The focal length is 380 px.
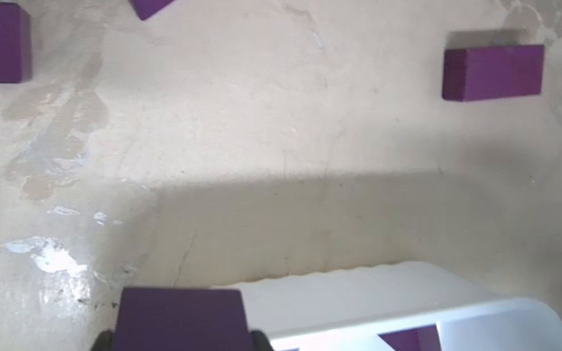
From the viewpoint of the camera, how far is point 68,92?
0.16m

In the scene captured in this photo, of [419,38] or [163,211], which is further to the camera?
[419,38]

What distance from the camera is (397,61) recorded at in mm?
243

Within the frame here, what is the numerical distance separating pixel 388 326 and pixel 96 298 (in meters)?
0.14

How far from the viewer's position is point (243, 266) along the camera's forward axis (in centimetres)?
22.7

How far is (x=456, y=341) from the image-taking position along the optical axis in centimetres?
29.9

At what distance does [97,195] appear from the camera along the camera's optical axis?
0.18 metres

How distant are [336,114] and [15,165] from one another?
17.5 cm

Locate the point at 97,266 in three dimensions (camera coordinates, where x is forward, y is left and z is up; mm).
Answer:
(188, 96, -45)

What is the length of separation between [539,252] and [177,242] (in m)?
0.27

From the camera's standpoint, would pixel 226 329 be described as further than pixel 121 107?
No

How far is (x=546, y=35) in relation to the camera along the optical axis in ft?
0.95

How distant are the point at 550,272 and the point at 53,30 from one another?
14.60 inches

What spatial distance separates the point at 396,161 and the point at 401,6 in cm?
8.6

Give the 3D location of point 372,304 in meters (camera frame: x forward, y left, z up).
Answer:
(0.208, -0.040, -0.057)

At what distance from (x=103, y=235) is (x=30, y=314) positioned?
0.05 m

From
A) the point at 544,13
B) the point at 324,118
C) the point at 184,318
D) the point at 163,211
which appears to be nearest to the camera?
the point at 184,318

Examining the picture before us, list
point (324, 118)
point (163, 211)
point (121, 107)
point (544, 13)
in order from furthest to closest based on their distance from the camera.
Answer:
1. point (544, 13)
2. point (324, 118)
3. point (163, 211)
4. point (121, 107)

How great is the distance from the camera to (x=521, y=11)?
0.28 m

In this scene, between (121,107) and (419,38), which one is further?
(419,38)

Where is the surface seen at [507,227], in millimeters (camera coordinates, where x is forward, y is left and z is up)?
(315, -147, -30)

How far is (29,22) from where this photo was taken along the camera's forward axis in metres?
0.14

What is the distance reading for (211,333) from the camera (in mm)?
87
